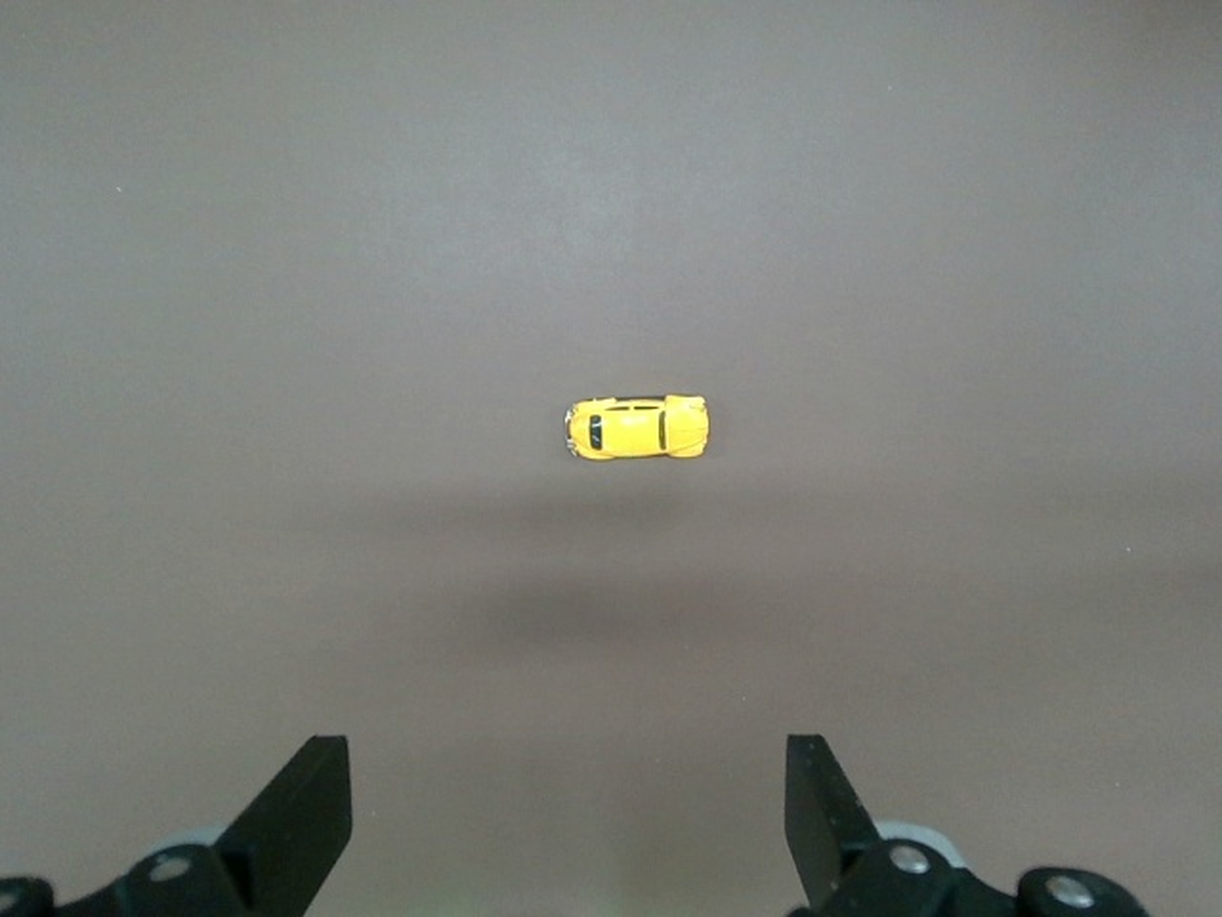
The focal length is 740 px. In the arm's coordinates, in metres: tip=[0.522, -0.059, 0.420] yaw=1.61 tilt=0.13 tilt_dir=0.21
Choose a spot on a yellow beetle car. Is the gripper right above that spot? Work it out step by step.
Yellow beetle car: at (655, 425)
Spot straight below the gripper: (590, 433)
Gap right in the picture ≈ 0.049 m
Gap up in the picture ≈ 0.005 m
Picture right, in the arm's axes = (cos(yaw), sin(yaw)) = (cos(1.61), sin(1.61)) = (-0.039, 0.999)
Picture up, in the arm's axes = (-sin(yaw), cos(yaw)) = (-0.999, -0.039)
Move = gap right × picture right + gap up × picture up = 0.049 × (-0.039, 0.999) + 0.005 × (-0.999, -0.039) = (-0.007, 0.049) m
Goal = tip + move = (0.522, -0.059) + (-0.007, 0.049) = (0.515, -0.010) m
Length of the move = √((-0.007)² + 0.049²) = 0.049 m
Lined up (within 0.02 m)? 0.049 ≥ 0.02, so no
